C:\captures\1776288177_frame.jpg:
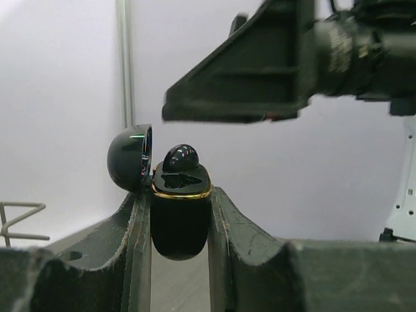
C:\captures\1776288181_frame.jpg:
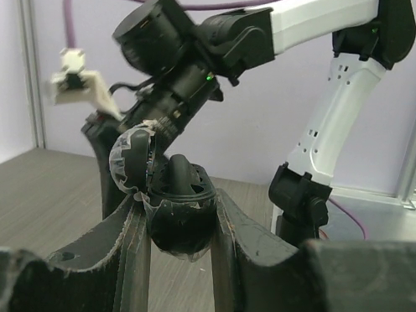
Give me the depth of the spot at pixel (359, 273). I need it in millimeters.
34 millimetres
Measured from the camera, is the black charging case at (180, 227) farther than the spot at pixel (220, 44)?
No
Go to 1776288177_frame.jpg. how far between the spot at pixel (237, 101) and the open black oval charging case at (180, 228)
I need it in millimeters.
102 millimetres
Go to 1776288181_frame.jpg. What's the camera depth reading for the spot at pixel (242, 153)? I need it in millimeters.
862 millimetres
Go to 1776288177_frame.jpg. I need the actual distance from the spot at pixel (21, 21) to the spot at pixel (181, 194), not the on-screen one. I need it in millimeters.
792 millimetres
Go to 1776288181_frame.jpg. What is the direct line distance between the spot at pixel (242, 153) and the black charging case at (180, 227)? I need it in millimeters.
770 millimetres
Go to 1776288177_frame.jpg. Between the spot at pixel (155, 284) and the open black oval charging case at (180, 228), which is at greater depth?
The spot at pixel (155, 284)
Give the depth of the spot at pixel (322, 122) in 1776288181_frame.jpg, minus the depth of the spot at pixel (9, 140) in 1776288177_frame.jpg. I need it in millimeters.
-221 millimetres
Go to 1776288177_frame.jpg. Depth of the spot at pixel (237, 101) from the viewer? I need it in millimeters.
202 millimetres
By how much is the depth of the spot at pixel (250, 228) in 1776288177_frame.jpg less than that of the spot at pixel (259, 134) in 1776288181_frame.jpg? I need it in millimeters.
743 millimetres
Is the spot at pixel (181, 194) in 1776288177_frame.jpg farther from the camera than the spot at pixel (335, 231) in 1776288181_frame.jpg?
No
